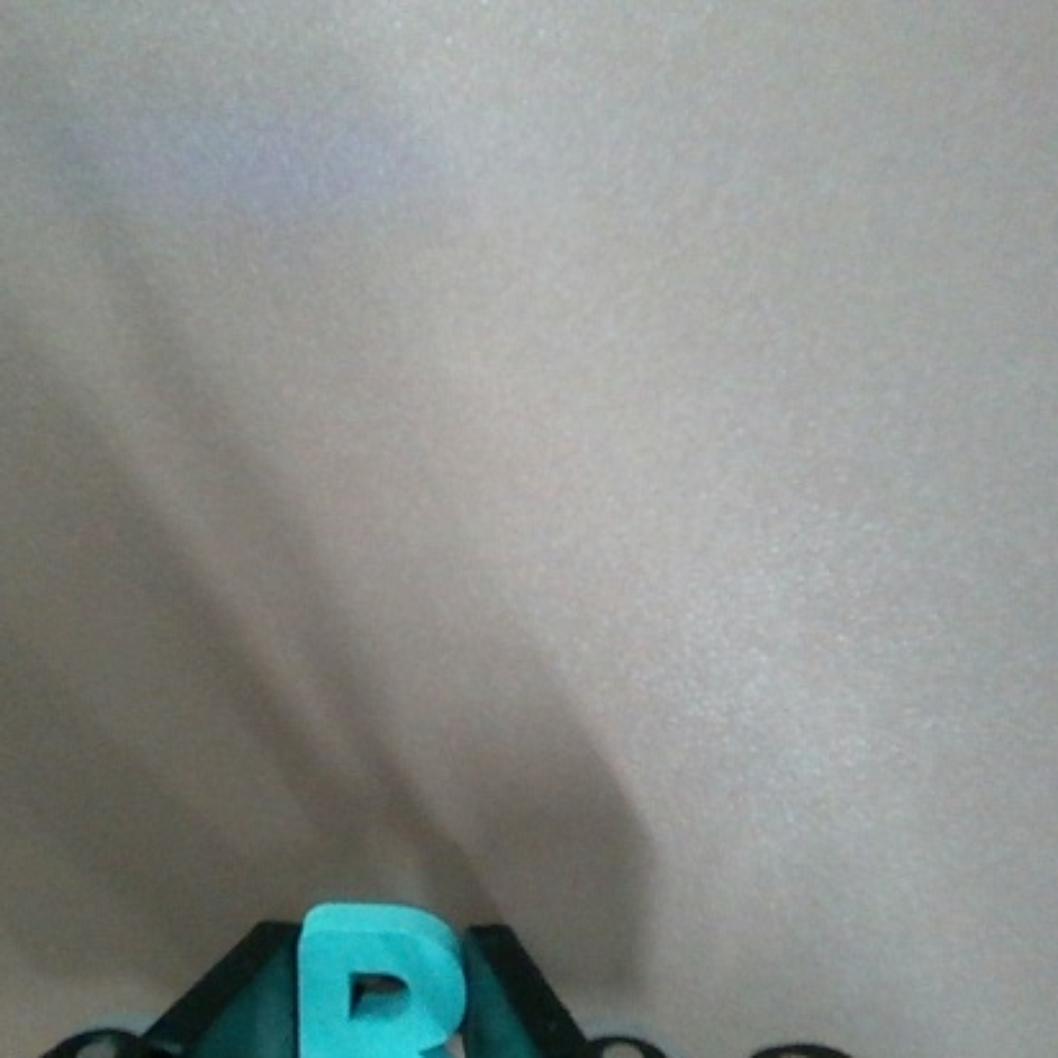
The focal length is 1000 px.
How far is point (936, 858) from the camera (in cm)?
14.5
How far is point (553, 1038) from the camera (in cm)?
12.0
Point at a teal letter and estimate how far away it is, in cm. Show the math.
Pixel: (378, 969)
Endpoints: (299, 1018), (460, 1018)
Size in the image = 460 - 299 = 161 px
Actual size ~ 2.3 cm
Depth = focal length * actual size / size in the image = 1000 * 2.3 / 161 = 14.3 cm
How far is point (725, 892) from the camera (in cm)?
14.7
